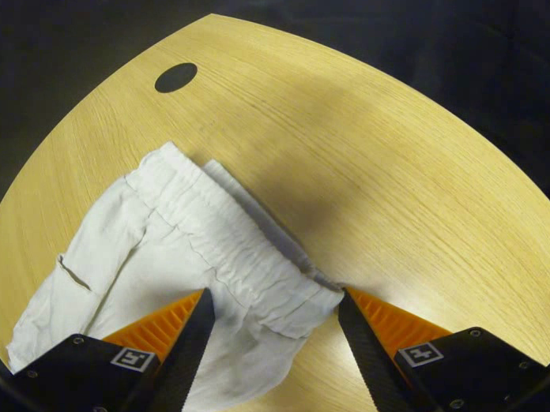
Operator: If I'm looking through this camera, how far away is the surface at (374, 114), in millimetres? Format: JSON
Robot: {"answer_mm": 220}
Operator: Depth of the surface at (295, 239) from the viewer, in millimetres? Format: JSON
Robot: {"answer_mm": 191}
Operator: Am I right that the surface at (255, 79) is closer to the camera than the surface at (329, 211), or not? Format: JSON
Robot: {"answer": false}
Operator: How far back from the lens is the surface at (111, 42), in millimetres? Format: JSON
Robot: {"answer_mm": 221}
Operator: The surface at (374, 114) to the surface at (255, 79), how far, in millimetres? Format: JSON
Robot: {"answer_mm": 144}
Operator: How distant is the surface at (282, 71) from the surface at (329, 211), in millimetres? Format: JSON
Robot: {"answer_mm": 198}
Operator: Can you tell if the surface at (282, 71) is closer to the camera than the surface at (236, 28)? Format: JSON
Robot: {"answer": true}
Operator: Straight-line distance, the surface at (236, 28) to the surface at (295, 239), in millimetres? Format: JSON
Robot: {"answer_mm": 380}
